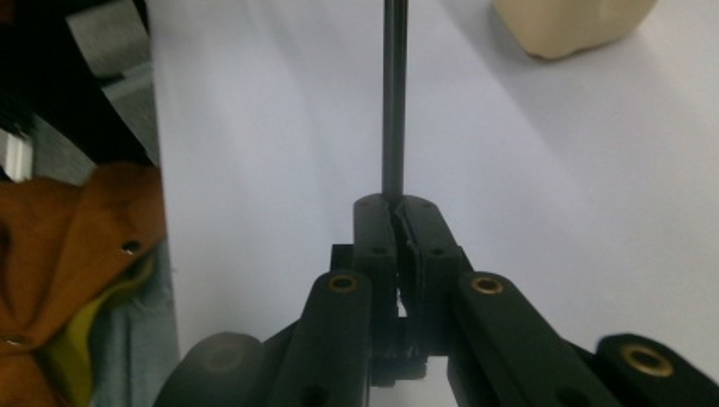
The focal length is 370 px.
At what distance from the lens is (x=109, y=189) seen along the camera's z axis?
1.219 ft

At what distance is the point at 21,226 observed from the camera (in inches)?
12.09

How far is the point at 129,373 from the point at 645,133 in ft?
1.236

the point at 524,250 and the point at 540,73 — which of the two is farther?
the point at 540,73

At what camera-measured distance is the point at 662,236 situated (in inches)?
7.56

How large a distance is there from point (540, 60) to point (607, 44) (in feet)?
0.147

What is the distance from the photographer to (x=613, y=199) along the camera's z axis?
0.669 feet

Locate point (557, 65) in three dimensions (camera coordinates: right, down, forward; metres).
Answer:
(0.133, -0.092, 0.245)

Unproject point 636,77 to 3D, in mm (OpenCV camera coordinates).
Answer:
(176, -79, 231)

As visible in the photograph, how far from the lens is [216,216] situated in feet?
0.789

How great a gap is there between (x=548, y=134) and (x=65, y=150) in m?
1.564

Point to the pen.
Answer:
(392,94)

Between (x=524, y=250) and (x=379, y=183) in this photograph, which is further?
(x=379, y=183)

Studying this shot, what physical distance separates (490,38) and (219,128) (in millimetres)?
207

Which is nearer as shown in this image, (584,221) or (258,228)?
(584,221)

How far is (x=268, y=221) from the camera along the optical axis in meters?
0.233

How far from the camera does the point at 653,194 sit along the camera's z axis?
0.661ft

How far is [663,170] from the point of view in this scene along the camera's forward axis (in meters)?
0.205
